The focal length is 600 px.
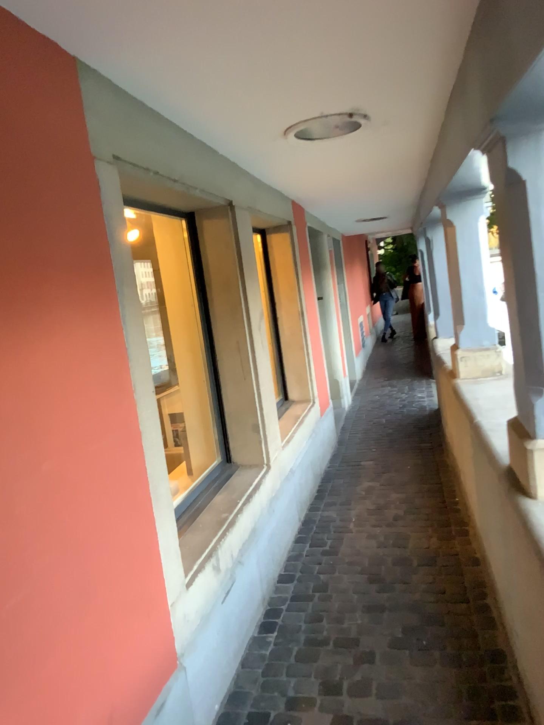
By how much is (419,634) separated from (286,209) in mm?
3049

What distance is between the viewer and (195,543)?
2.28 metres

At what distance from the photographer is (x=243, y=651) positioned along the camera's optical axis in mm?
2379

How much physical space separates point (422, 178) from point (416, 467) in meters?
2.03

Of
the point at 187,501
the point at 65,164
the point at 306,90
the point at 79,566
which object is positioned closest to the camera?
the point at 79,566

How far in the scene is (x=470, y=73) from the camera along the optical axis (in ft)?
5.94

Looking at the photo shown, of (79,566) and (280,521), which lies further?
(280,521)

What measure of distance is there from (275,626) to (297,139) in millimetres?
2144

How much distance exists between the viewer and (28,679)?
1.22 metres

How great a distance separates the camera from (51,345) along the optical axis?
1.40 m

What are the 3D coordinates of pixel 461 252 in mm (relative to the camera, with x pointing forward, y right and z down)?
(3645, 1159, -622)

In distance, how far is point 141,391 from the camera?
1.85 meters

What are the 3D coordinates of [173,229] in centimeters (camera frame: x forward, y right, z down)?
(318, -52, -66)

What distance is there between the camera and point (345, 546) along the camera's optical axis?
3.21 metres

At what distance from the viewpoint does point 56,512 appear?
1350 mm

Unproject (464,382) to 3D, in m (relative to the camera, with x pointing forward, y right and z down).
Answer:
(3.46, 1.12, 0.16)

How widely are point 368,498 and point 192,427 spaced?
4.38 feet

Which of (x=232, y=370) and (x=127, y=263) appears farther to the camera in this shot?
(x=232, y=370)

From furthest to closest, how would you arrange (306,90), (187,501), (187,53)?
(187,501)
(306,90)
(187,53)

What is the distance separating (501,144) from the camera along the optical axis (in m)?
1.76

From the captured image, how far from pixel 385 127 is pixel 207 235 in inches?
39.7

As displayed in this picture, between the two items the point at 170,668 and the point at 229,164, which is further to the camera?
the point at 229,164

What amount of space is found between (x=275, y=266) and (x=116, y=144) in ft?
8.96
